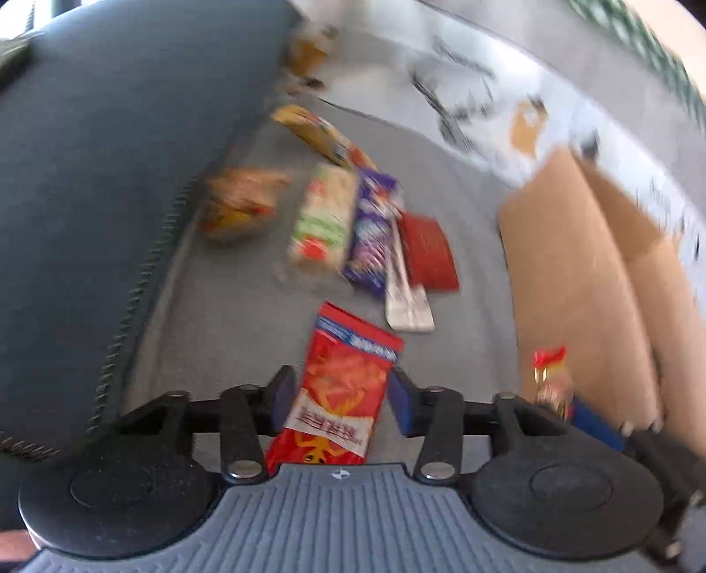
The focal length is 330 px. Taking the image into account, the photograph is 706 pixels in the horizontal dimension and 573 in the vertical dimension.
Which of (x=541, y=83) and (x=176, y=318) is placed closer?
(x=176, y=318)

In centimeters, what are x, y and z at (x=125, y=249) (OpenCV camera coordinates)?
(-11.7, -2.4, 14.7)

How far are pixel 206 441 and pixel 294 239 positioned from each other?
0.492ft

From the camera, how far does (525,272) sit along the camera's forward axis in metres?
0.30

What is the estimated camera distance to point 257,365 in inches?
8.24

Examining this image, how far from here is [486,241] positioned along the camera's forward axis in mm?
340

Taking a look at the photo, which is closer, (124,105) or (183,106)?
(124,105)

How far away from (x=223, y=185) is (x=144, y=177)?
0.250 ft

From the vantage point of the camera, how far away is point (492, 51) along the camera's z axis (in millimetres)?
405

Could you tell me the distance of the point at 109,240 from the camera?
0.13 meters

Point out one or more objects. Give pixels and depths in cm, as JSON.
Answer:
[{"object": "red snack packet", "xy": [344, 397], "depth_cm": 20.2}]

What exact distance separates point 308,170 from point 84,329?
0.832ft

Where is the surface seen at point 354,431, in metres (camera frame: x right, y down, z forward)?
(0.007, 0.084, 0.191)

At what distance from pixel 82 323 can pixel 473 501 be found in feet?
0.54

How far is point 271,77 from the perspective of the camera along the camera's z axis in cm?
34.6

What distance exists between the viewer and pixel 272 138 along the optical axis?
327 millimetres

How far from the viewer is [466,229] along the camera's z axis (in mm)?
337

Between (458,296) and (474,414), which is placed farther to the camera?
(458,296)
